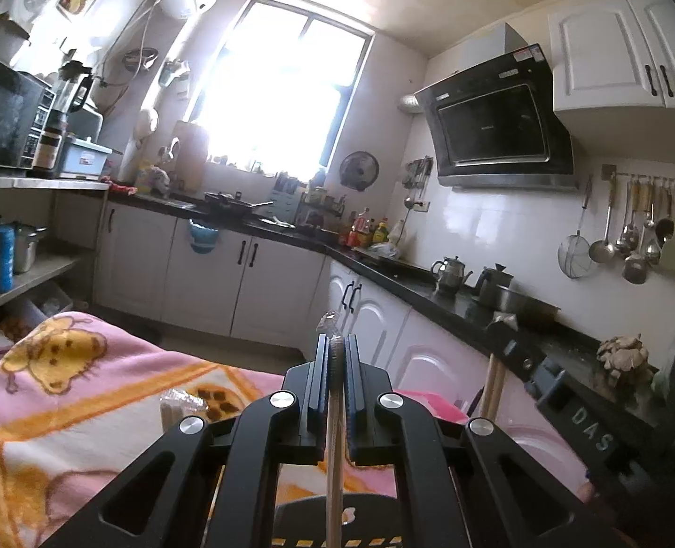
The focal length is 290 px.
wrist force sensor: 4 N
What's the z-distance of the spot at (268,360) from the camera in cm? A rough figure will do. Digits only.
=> 150
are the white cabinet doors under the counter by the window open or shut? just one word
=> shut
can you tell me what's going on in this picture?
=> a black gripper is holding a thin stick-like object in a kitchen with white cabinets, a dark countertop and a colorful cartoon-print cloth in front.
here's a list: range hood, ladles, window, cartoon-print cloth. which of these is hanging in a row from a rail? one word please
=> ladles
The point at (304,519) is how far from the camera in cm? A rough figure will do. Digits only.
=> 10
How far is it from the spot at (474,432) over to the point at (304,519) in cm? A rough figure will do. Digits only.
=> 10
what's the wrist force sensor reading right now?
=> the wrist force sensor is reading 4 N.
